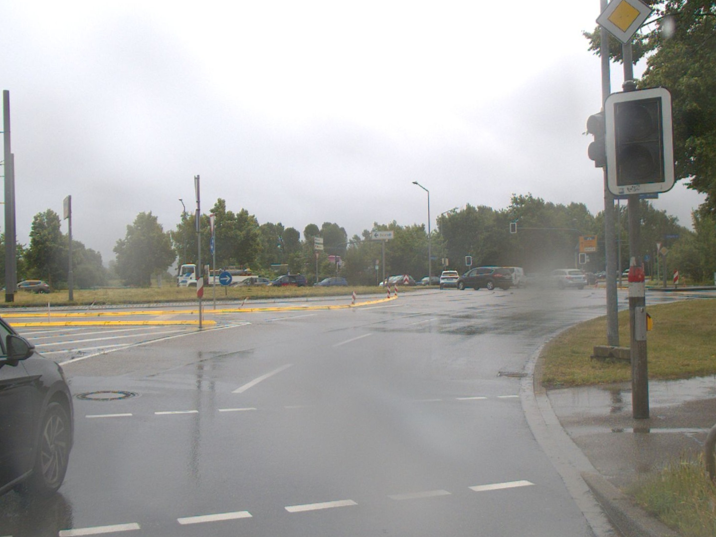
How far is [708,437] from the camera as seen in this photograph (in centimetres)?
721

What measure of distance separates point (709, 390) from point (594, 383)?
147cm

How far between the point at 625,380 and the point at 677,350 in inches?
148

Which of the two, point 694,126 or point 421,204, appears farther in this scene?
point 421,204

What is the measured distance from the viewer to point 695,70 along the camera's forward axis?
616 inches

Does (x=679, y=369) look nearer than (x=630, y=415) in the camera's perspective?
No

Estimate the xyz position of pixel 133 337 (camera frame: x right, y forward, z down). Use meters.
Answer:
(-4.97, 17.70, 1.46)

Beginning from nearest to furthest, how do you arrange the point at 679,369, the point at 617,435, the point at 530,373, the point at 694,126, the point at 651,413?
the point at 617,435 < the point at 651,413 < the point at 679,369 < the point at 530,373 < the point at 694,126

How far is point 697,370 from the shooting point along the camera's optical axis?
1148 centimetres

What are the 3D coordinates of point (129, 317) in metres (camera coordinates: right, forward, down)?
(-7.06, 24.69, 1.43)

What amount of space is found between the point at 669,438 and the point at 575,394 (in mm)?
2886

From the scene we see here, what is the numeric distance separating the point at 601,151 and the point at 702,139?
807 centimetres

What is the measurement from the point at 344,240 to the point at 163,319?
22657 millimetres

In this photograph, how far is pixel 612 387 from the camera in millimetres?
10832

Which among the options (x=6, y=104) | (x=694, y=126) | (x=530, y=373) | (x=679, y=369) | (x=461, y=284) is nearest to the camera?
(x=679, y=369)

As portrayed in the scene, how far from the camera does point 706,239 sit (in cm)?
6756

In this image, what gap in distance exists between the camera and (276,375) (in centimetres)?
1167

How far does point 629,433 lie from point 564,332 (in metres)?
9.99

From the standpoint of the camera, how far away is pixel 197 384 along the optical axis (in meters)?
20.4

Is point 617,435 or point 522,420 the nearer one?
point 617,435

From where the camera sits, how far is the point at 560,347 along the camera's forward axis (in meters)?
14.4

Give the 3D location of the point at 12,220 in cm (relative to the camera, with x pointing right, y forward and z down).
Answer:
(-1461, 3369, -195)

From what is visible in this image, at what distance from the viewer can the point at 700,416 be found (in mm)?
8277
